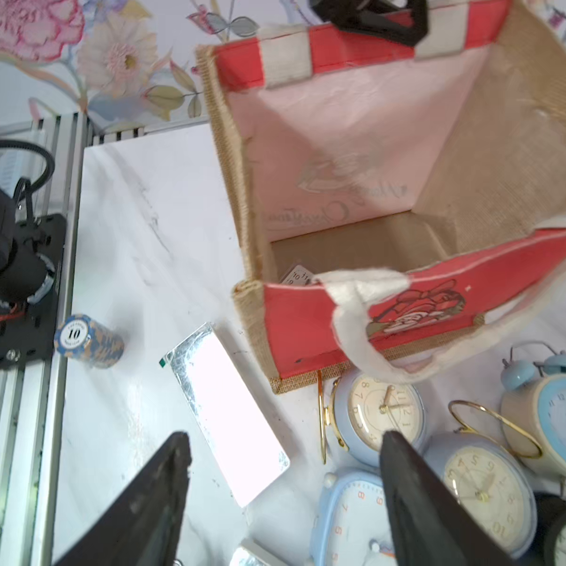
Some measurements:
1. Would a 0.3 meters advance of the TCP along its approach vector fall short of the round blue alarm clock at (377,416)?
no
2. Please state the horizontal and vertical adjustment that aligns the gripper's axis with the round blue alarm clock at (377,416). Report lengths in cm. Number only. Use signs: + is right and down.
(+8.4, +15.1)
